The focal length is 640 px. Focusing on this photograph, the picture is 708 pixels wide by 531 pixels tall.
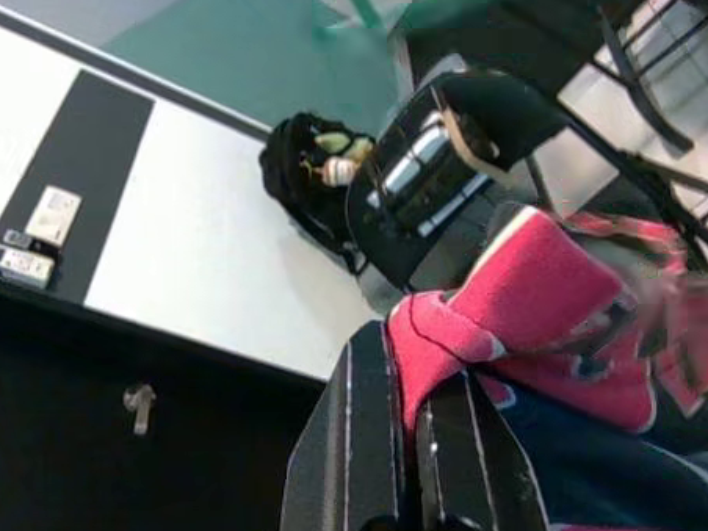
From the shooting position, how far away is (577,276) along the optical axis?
3.04 inches

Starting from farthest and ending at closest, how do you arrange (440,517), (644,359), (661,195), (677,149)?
(677,149), (661,195), (644,359), (440,517)

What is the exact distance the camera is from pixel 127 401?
3.918 feet

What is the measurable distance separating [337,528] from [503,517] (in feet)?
0.06

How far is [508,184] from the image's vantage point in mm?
881

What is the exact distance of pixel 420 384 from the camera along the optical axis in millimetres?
80

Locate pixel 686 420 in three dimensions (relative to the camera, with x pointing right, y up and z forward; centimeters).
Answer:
(6.0, -2.8, 11.4)

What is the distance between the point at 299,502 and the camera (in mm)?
73

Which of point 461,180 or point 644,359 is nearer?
point 644,359

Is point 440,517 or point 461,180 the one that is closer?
point 440,517

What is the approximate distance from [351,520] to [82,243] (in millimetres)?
1336

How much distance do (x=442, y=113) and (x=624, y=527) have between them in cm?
83.5

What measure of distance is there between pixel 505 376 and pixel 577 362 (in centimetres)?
1.3

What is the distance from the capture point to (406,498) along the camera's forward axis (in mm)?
71

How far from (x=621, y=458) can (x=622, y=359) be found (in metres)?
0.02

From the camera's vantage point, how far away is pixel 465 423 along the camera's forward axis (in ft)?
0.25

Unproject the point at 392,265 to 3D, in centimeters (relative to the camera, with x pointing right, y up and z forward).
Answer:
(5.9, 0.2, 99.1)

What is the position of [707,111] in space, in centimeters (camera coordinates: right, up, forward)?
(66.5, 29.1, 119.0)

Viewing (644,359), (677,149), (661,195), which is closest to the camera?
(644,359)

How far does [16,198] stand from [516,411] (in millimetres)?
1378

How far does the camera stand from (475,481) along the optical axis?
2.75 inches

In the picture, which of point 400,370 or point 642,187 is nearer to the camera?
point 400,370

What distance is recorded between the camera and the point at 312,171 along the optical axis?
145.0 cm
